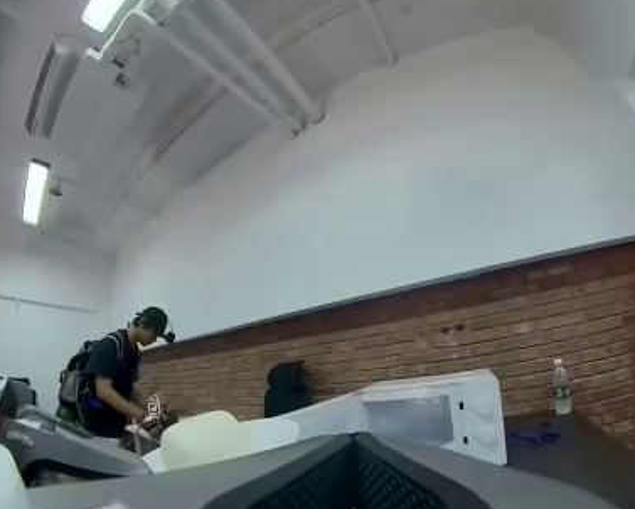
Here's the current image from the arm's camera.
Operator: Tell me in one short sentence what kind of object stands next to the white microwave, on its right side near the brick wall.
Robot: A clear plastic bottle stands to the right of the microwave.
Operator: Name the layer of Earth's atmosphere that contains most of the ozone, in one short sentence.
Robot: Most of the ozone is in the stratosphere.
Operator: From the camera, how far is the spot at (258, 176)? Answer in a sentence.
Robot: The distance between the lens and the spot at (258, 176) is 2065 millimetres.
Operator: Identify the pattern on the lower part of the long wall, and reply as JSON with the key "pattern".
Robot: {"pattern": "brick"}
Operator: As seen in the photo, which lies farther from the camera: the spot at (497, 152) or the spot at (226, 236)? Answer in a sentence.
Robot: Of the spot at (497, 152) and the spot at (226, 236), the more remote from the camera is the spot at (226, 236).
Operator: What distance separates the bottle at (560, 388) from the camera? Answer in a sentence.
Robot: The camera is separated from the bottle at (560, 388) by 644 millimetres.
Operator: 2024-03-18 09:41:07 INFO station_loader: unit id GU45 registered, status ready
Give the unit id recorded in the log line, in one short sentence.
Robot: The unit id is GU45.
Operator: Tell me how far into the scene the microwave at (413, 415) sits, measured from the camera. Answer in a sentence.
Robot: The distance between the lens and the microwave at (413, 415) is 650 millimetres.
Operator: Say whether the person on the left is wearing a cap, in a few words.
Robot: Yes, a dark cap.
